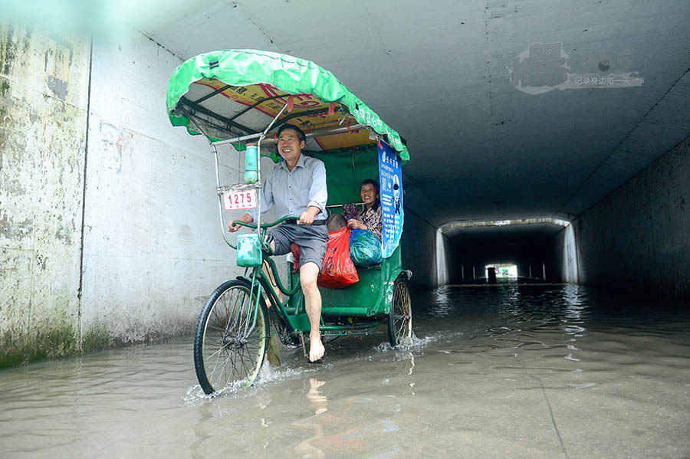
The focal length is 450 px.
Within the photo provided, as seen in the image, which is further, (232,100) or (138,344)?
(138,344)

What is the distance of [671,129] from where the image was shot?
27.9 feet

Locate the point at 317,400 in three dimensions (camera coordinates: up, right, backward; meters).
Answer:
(-0.95, -0.16, -2.51)

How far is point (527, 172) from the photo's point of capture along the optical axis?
41.4ft

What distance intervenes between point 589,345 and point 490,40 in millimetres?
3913

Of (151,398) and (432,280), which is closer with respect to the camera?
(151,398)

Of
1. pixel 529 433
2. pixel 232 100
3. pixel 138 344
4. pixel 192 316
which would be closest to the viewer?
pixel 529 433

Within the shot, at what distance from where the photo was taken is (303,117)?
12.9 ft

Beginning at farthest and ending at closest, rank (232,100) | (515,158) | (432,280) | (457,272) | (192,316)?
(457,272) > (432,280) > (515,158) > (192,316) > (232,100)

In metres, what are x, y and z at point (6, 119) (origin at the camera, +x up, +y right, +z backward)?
(0.89, -2.76, -3.67)

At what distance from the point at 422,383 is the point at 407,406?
53 centimetres

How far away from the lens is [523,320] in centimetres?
630

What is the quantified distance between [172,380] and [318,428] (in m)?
1.57

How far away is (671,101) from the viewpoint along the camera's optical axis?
7.50 metres

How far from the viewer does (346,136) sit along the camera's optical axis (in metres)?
4.43

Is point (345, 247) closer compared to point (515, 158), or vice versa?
point (345, 247)

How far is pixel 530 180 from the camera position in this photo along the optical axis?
13.6 m

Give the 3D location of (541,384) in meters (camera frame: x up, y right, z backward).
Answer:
(-0.93, 1.18, -2.70)

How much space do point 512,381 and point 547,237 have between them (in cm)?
3048

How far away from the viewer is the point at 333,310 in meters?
4.00

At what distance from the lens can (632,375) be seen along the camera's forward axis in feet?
9.32

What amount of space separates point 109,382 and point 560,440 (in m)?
2.82

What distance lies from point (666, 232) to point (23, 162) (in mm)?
11763
